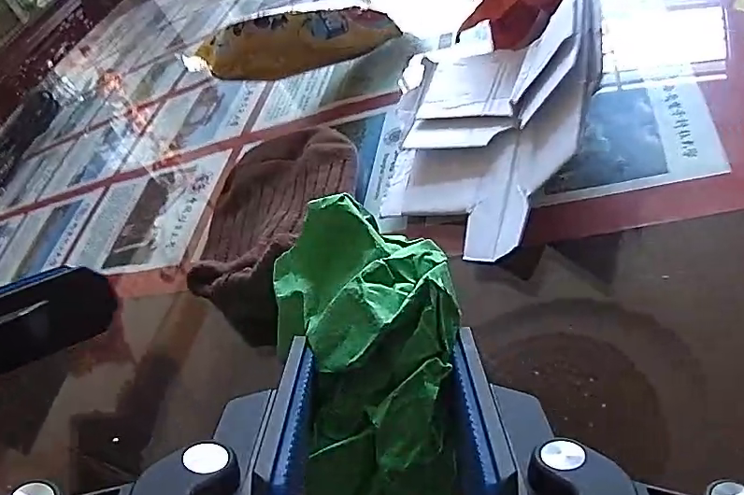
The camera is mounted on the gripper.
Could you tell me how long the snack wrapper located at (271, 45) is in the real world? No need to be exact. about 9 cm
